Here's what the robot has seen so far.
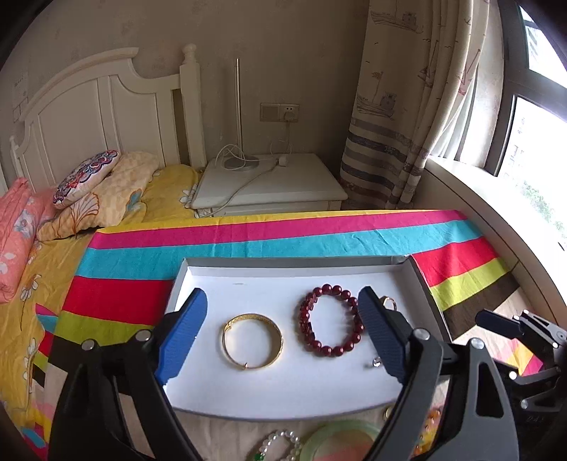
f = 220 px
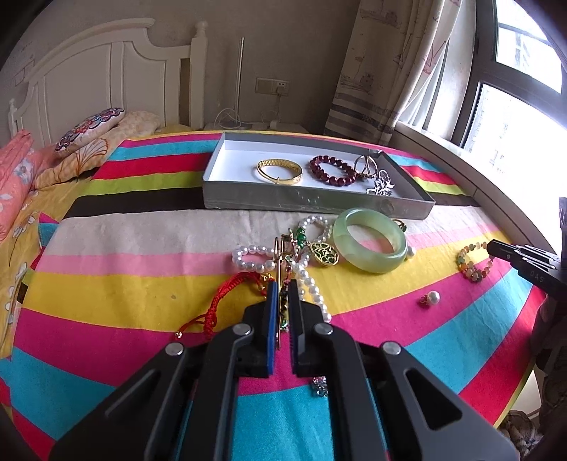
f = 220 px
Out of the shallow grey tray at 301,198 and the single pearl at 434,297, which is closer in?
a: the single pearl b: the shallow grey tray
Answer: a
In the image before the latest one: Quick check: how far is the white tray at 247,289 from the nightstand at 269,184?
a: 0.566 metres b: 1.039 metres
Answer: a
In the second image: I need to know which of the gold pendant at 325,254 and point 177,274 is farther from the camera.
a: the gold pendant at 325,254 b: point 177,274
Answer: a
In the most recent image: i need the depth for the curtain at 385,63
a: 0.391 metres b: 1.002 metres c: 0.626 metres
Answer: c
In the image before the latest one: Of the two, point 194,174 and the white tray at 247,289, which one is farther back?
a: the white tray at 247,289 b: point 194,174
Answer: b
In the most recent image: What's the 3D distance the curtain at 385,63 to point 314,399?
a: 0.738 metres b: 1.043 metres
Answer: b
